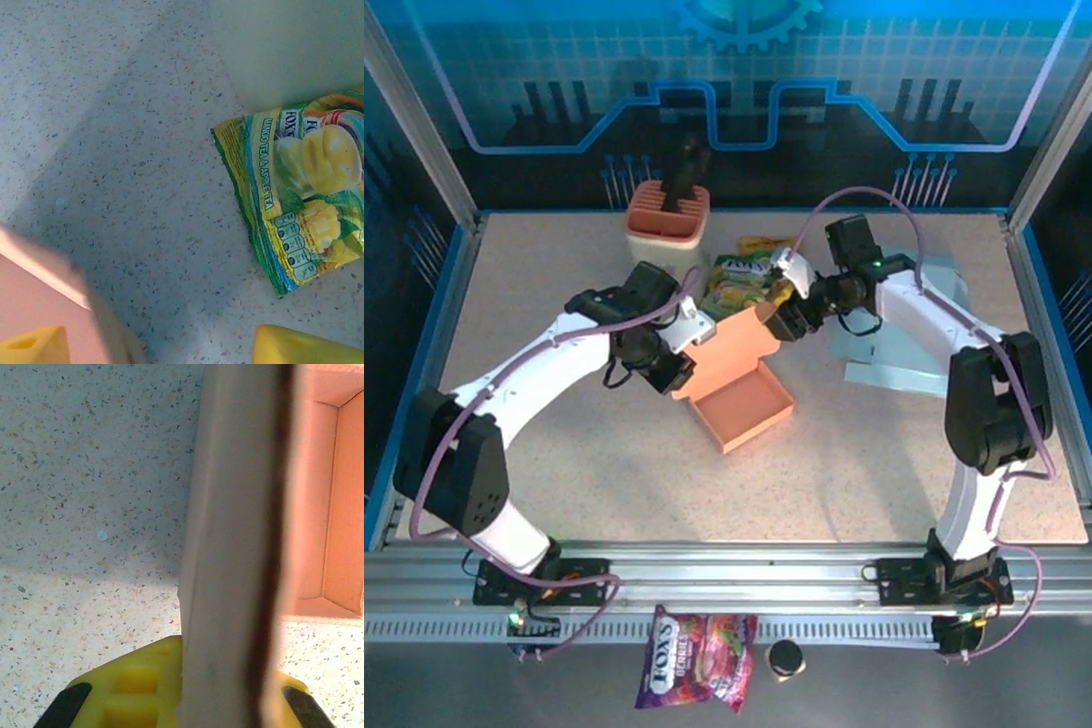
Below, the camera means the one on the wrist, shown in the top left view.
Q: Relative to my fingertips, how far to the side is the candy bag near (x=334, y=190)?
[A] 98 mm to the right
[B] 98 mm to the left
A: A
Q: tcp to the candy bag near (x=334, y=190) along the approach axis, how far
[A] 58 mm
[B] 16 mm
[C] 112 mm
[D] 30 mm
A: C
